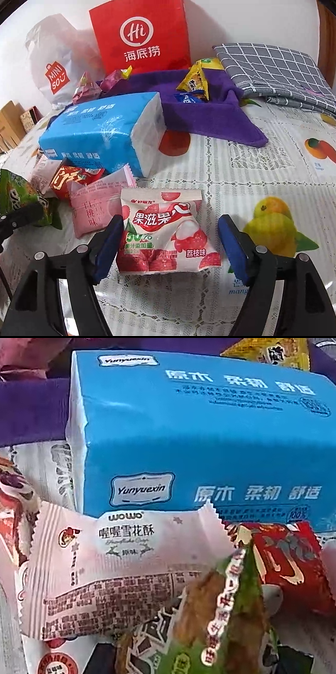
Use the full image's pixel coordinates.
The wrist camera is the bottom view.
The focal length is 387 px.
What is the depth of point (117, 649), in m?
0.105
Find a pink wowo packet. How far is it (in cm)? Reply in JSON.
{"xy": [123, 574], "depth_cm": 12.2}
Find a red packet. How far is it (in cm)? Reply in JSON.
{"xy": [287, 567], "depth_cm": 14.2}
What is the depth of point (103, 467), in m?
0.130
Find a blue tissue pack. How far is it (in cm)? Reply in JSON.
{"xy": [217, 434], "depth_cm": 13.8}
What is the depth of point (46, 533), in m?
0.131
